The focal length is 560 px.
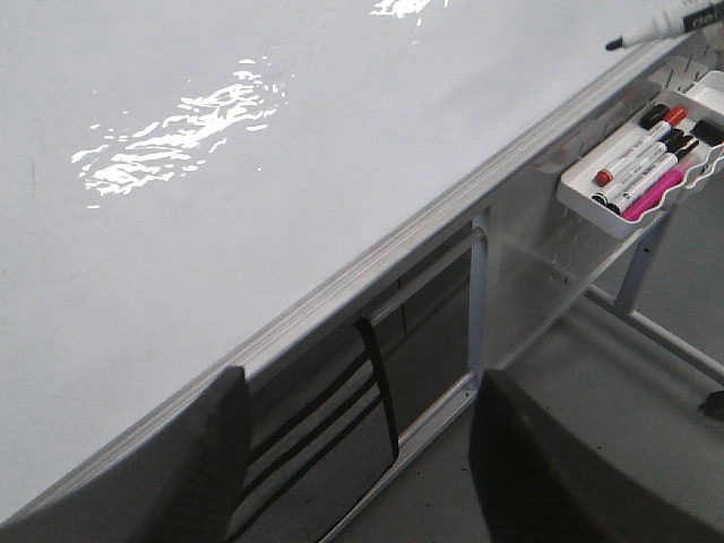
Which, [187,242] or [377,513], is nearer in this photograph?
[187,242]

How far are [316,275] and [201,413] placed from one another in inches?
9.29

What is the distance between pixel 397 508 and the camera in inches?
40.26

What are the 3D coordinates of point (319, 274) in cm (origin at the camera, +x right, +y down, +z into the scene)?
(-2.5, 1.5, 32.6)

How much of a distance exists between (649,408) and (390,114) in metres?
1.002

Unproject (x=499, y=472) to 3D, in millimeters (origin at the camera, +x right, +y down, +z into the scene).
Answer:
(23, 38, 97)

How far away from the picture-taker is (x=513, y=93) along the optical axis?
1.251 ft

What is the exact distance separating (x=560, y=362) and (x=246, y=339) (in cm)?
100.2

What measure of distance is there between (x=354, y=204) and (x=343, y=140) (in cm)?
3.8

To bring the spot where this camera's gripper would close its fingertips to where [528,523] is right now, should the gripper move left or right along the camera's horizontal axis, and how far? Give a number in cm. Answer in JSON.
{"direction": "right", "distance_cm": 2.5}

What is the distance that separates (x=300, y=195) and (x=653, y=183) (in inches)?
15.40

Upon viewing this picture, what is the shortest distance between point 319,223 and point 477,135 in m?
0.128

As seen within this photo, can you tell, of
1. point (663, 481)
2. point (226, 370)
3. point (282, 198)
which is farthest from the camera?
point (663, 481)

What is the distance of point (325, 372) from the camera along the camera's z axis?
1.414 feet

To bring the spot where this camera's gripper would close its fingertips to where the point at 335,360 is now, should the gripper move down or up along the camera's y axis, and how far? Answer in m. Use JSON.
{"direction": "down", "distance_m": 0.054}

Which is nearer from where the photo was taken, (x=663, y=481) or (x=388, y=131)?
(x=388, y=131)

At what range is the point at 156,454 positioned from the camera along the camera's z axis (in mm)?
78

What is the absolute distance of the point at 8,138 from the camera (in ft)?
0.806

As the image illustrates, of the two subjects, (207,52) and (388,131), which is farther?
(388,131)

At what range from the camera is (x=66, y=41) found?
0.833 ft

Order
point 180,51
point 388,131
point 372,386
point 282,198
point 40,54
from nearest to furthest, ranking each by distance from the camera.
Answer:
point 40,54
point 180,51
point 282,198
point 388,131
point 372,386

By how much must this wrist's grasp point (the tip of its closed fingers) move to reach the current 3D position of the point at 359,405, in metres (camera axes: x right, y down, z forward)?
(-0.003, 0.105, 0.375)

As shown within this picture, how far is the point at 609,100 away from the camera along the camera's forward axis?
422 millimetres

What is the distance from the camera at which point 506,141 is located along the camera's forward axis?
1.256 feet

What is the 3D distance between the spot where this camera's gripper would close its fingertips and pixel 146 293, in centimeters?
19.6

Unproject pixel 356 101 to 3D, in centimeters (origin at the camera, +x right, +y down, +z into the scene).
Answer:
(-0.3, -8.7, 32.8)

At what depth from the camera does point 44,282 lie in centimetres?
25.6
